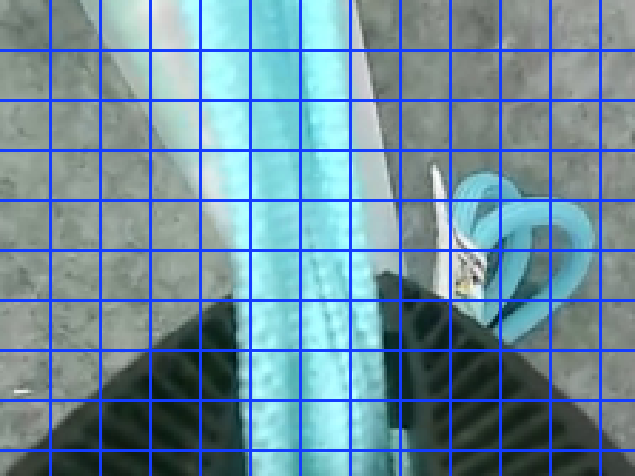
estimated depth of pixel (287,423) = 113 mm
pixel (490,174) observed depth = 214 mm
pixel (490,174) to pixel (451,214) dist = 13 mm
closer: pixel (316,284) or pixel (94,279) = pixel (316,284)
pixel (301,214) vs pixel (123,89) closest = pixel (301,214)
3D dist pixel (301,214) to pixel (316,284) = 8 mm
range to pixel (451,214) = 213 mm
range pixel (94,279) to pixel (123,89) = 38 mm
